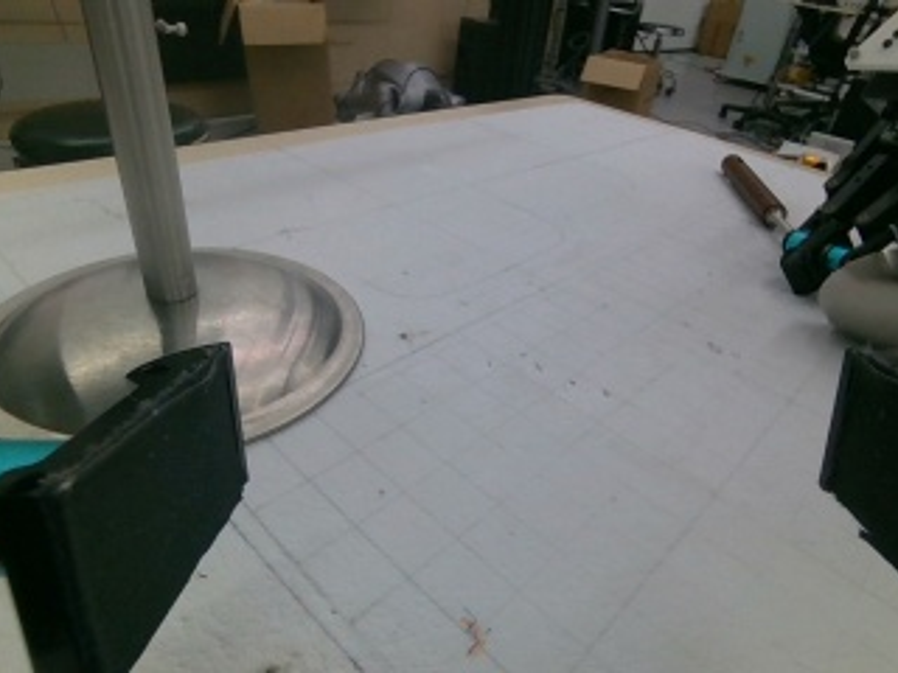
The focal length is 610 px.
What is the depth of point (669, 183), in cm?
51.2
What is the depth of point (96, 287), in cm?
25.9
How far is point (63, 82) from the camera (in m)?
1.57
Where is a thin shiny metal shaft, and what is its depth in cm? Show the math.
Position in the image: (122, 35)
Edge pixels: (117, 154), (172, 142)
Span in the image = sqrt((172 - 117)^2 + (154 - 142)^2) = 56 px
Actual span ≈ 1.8 cm
Depth = focal length * actual span / span in the image = 610 * 1.8 / 56 = 19.6 cm
